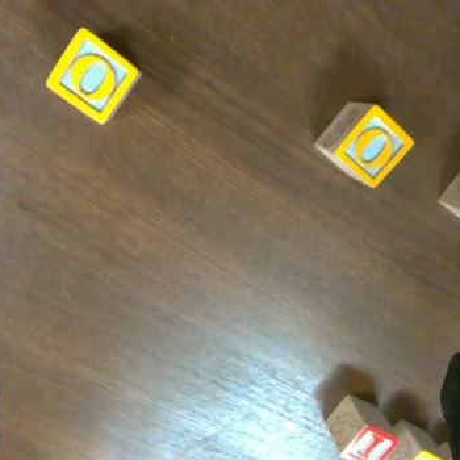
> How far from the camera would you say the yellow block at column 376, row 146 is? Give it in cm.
21.3 cm
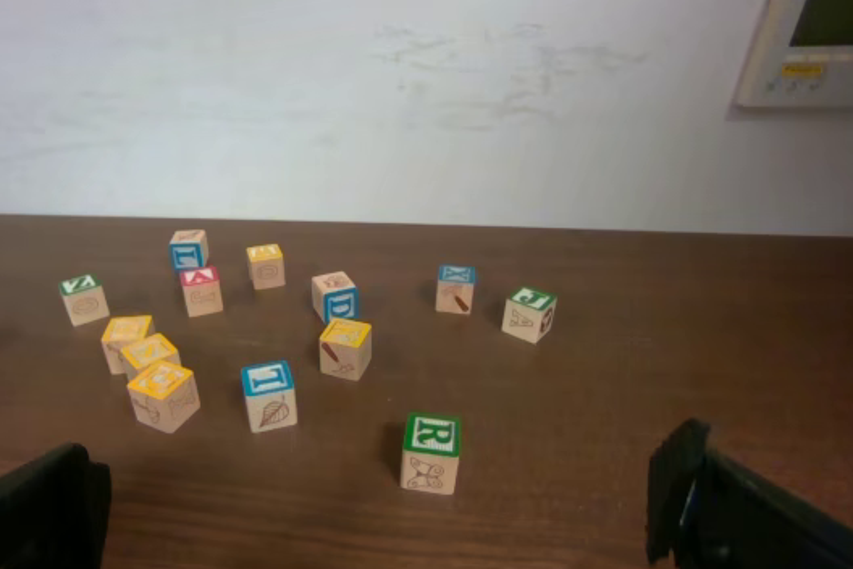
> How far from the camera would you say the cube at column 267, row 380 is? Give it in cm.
33.4 cm
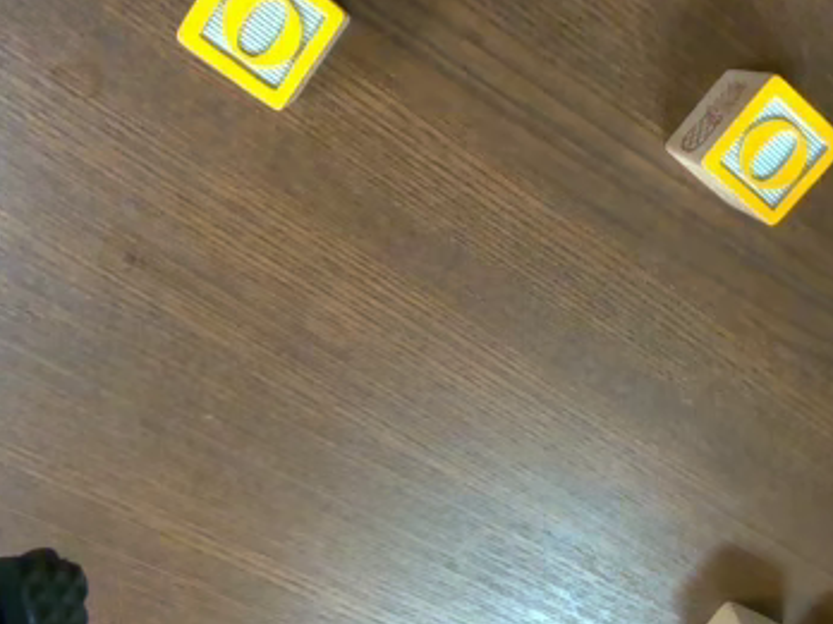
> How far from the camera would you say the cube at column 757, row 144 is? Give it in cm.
21.2 cm
